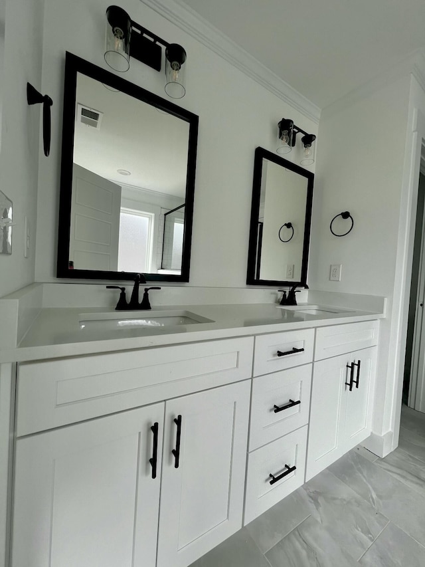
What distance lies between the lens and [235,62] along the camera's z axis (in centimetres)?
152

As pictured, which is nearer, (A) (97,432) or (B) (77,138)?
(A) (97,432)

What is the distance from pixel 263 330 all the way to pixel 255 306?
0.63 metres

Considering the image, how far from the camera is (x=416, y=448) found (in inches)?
67.7

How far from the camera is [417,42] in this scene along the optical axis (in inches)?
55.8

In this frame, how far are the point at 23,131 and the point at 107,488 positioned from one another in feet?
3.41

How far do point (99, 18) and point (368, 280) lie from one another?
6.54 feet

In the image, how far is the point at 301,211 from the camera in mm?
1976

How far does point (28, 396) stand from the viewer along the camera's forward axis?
579mm

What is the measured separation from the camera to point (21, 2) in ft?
2.16

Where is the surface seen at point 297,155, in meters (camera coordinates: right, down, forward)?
(0.65, -0.97, 1.92)

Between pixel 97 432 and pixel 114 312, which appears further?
pixel 114 312

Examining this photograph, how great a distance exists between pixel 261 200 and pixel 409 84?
3.58 ft

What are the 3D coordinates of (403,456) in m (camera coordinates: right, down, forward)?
(1.23, 1.11, 1.63)

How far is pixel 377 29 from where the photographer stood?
1352 mm

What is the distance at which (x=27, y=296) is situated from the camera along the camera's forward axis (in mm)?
683

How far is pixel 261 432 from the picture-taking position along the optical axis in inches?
40.8

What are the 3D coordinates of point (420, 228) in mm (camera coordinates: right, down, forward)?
(2048, -536, 2490)

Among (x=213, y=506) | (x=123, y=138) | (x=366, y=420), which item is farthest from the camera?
(x=366, y=420)

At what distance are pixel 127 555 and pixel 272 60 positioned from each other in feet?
7.90

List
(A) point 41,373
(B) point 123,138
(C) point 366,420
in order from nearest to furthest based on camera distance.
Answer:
(A) point 41,373, (B) point 123,138, (C) point 366,420

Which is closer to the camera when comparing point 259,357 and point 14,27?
point 14,27

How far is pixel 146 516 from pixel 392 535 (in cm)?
113
